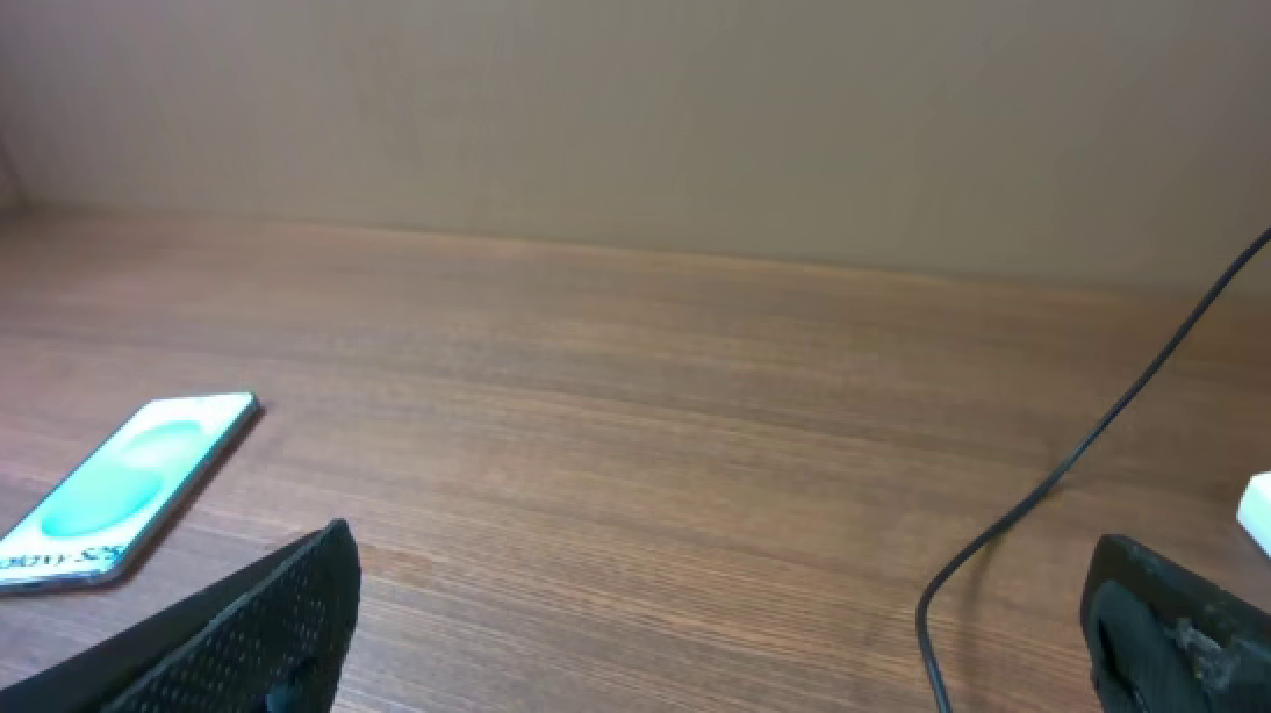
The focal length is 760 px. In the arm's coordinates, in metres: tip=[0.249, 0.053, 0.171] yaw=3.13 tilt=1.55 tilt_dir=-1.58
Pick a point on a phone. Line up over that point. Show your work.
Phone: pixel (115, 486)
Going straight down, the gripper lands: below the image
Error right in the image ~ -0.320 m
Error up in the image ~ 0.230 m
Image right, in the arm's axes = (cos(yaw), sin(yaw)) = (cos(3.13), sin(3.13)) = (-1.000, 0.012)
Image up, in the arm's axes = (-sin(yaw), cos(yaw)) = (-0.012, -1.000)
Move = error right * image right + error up * image up = -0.320 * (-1.000, 0.012) + 0.230 * (-0.012, -1.000) = (0.317, -0.234) m
Goal = tip + move = (0.249, 0.053) + (0.317, -0.234) = (0.566, -0.181) m
Length of the move = sqrt(0.317**2 + (-0.234)**2) = 0.394 m
Lined up already (within 0.02 m)? 0.394 >= 0.02, so no
